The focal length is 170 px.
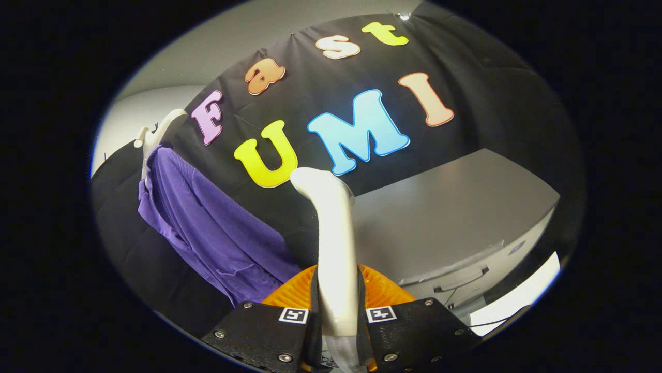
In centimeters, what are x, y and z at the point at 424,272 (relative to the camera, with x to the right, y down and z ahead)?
(13.7, 14.0, 21.0)

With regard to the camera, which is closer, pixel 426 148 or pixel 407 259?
pixel 407 259

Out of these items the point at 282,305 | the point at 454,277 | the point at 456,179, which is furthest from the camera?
the point at 456,179

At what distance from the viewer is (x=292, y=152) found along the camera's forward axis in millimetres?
703

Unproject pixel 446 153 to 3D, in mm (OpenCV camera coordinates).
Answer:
(483, -202, 616)

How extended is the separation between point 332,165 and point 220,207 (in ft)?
1.665

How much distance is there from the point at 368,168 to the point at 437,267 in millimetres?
539

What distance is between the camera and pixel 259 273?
29.1 centimetres

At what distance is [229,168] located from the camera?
0.759 m

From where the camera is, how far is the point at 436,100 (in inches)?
21.20

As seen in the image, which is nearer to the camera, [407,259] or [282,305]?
[282,305]

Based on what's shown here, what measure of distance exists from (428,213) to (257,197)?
0.759 meters

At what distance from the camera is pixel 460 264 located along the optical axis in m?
0.188

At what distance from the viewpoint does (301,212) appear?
0.784 m

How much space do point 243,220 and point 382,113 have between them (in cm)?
63.6

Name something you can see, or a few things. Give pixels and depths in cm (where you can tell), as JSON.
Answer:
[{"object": "purple garment", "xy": [207, 228], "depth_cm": 26.2}, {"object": "white hanger", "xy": [160, 129]}, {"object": "garment steamer", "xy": [333, 243]}, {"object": "grey cabinet", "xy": [449, 218], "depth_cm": 27.2}]

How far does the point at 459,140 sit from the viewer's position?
1.922 feet

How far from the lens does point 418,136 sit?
0.611 metres
